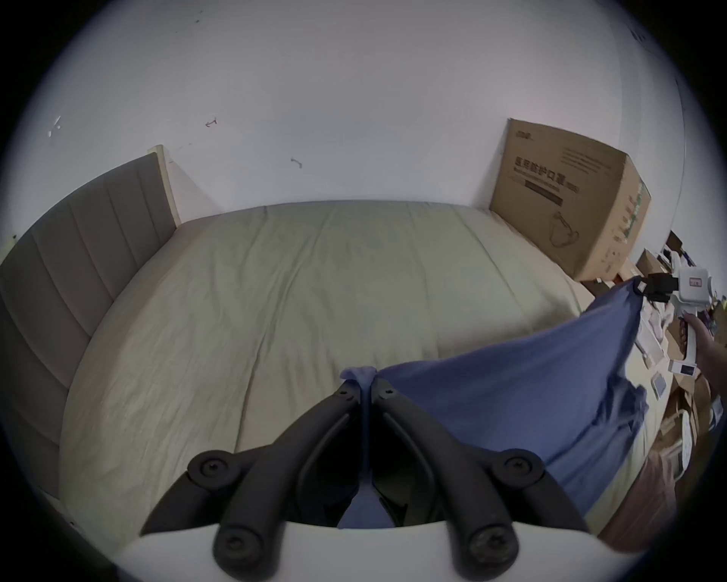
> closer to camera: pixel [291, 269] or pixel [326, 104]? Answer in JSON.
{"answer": "pixel [291, 269]"}
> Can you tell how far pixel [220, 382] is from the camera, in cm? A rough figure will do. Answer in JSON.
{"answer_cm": 25}
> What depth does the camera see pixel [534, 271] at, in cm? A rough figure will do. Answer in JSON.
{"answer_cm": 51}
